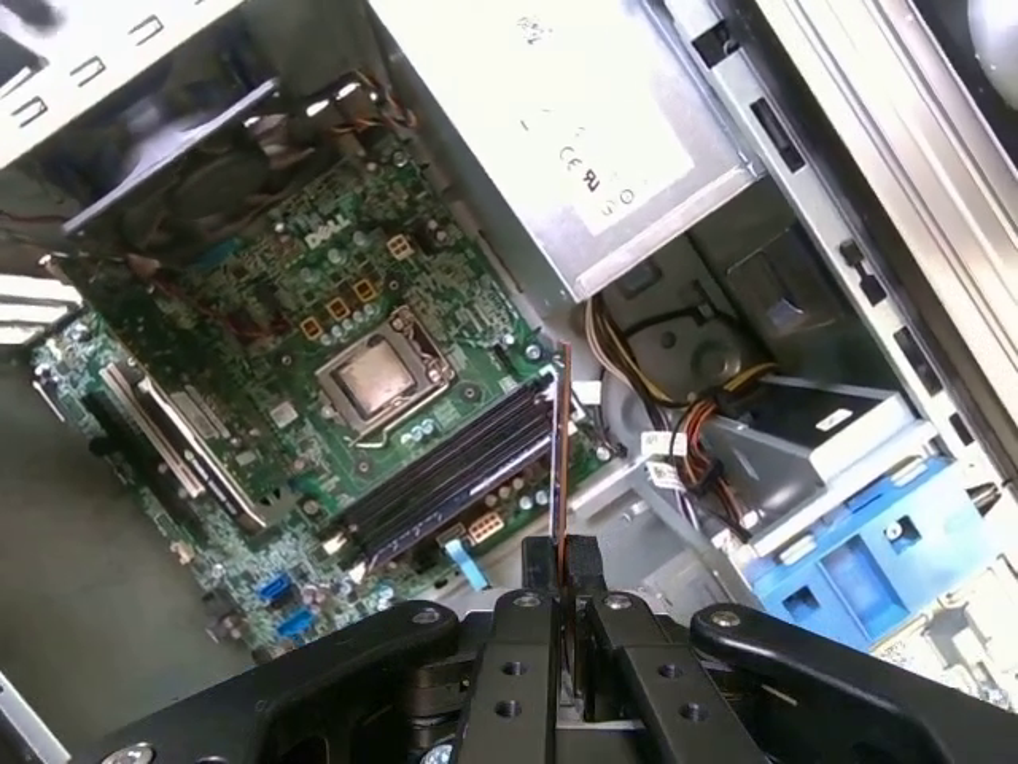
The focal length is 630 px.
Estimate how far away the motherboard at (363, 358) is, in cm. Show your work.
Actual size: about 24.6 cm
Edges: (147, 512), (492, 268)
Size in the image = sqrt((492 - 147)^2 + (512 - 268)^2) = 423 px
Distance from the camera = focal length * actual size / size in the image = 630 * 24.6 / 423 = 36.6 cm
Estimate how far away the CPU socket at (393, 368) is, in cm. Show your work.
Actual size: about 6.7 cm
Edges: (338, 410), (433, 340)
Size in the image = sqrt((433 - 338)^2 + (410 - 340)^2) = 118 px
Distance from the camera = focal length * actual size / size in the image = 630 * 6.7 / 118 = 35.8 cm
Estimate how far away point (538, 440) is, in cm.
35.2
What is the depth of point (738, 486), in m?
0.365
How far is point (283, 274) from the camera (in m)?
0.357
